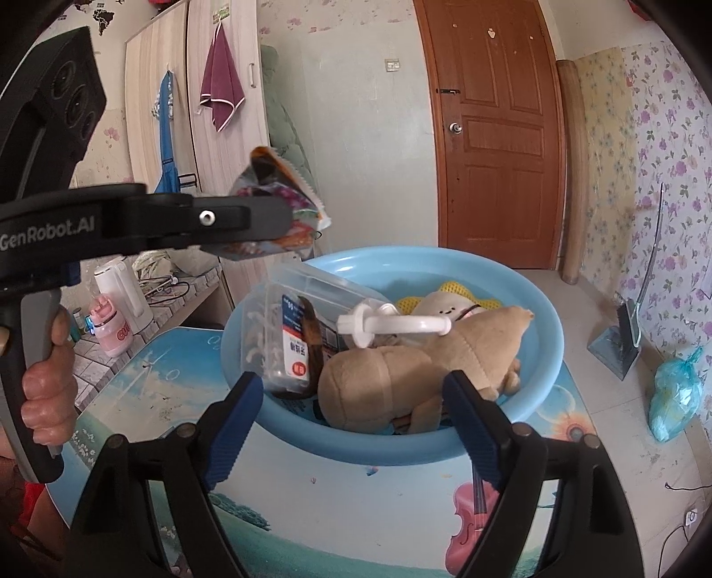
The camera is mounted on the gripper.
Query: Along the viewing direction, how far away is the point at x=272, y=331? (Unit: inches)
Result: 5.2 in
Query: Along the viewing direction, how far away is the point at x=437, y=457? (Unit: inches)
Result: 3.6 in
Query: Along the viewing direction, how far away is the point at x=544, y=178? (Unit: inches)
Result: 49.0 in
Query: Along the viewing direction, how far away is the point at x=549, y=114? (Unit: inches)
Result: 40.2 in
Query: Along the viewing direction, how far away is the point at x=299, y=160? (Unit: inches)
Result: 44.1 in
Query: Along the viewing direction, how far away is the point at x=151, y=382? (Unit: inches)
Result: 10.5 in
